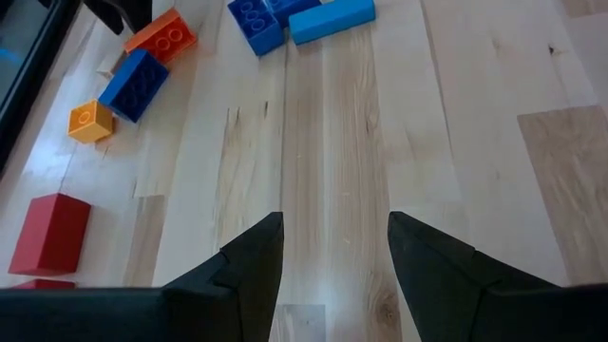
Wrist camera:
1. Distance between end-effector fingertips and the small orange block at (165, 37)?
about 30.0 centimetres
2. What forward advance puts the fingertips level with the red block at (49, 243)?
about 10.5 centimetres
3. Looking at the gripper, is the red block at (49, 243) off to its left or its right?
left
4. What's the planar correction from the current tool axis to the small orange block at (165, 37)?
left by 15.5 centimetres / up by 8.0 centimetres
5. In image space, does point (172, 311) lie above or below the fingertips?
below
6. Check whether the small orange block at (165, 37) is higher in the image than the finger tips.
yes
